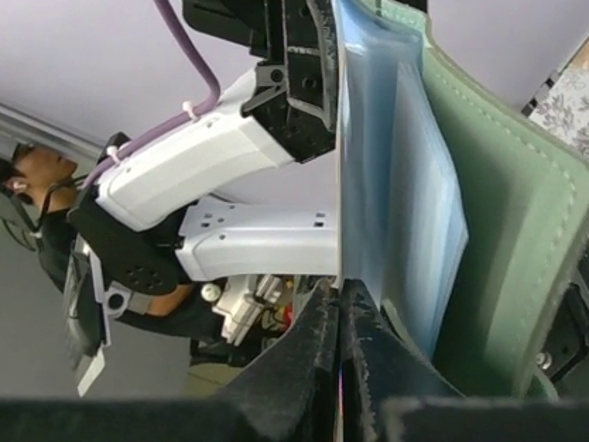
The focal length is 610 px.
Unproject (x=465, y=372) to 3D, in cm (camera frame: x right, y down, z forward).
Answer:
(3.2, 2.8, 11.2)

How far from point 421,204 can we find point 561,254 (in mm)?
33

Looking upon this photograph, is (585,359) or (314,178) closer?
(585,359)

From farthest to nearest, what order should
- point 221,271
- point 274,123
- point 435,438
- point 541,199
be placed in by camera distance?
1. point 221,271
2. point 274,123
3. point 541,199
4. point 435,438

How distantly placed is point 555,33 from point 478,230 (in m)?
0.707

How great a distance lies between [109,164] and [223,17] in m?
0.209

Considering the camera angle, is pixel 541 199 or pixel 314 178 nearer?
pixel 541 199

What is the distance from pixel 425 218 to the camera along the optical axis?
4.50 inches

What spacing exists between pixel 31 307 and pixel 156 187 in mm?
2139

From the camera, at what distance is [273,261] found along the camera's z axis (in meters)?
0.541

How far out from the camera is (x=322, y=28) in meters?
0.224

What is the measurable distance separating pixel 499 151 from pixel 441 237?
1.9 centimetres

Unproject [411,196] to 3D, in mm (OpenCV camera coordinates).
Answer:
(24, -5, 121)

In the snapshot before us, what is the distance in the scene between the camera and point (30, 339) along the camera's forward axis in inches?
91.98

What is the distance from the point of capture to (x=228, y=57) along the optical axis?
75.3cm

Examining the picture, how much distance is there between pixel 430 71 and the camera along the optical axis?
12.0cm

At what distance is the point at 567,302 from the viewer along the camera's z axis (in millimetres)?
495

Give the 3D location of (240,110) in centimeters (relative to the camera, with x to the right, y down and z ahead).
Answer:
(-3.5, -7.3, 40.9)

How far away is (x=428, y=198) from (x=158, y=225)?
0.448 metres

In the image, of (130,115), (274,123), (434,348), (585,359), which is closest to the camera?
(434,348)

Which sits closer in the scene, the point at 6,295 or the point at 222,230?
the point at 222,230

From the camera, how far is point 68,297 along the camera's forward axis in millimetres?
857

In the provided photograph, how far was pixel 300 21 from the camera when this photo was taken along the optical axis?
0.261 meters
